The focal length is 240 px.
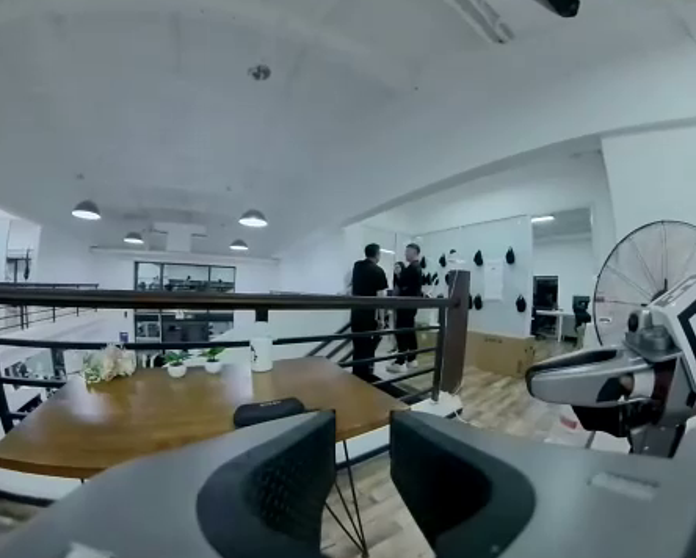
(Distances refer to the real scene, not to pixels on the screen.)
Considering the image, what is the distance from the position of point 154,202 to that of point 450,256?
589.8 centimetres

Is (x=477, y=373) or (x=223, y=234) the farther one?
(x=223, y=234)

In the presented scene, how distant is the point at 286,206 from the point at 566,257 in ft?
20.06

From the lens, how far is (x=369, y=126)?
110.97 inches

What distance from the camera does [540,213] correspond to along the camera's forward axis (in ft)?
8.77

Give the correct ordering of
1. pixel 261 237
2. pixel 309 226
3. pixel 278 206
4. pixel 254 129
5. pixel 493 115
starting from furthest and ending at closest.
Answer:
1. pixel 261 237
2. pixel 278 206
3. pixel 309 226
4. pixel 254 129
5. pixel 493 115

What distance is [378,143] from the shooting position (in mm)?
2707

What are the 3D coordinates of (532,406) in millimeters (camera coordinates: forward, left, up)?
(1630, -1698, -1162)

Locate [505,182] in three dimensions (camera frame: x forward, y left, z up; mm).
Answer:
(3056, -2359, 1515)

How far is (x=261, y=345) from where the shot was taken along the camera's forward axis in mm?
789

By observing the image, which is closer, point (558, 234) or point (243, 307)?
point (243, 307)

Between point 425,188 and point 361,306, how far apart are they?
1.51 metres

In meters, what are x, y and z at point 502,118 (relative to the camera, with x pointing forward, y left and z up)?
(1.474, -1.191, 1.307)

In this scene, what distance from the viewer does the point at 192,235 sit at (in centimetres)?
475.7

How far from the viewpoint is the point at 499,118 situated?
1495 millimetres

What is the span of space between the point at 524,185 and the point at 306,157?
328.9cm

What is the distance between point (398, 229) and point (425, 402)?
3.34 m

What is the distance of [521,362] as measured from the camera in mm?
2434

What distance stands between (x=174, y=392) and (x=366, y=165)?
3.02 m

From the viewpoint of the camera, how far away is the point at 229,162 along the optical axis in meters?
3.36

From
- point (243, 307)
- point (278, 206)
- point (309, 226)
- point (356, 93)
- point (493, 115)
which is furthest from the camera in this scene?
point (278, 206)

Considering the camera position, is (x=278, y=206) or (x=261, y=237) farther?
(x=261, y=237)

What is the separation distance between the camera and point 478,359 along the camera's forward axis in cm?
290.5
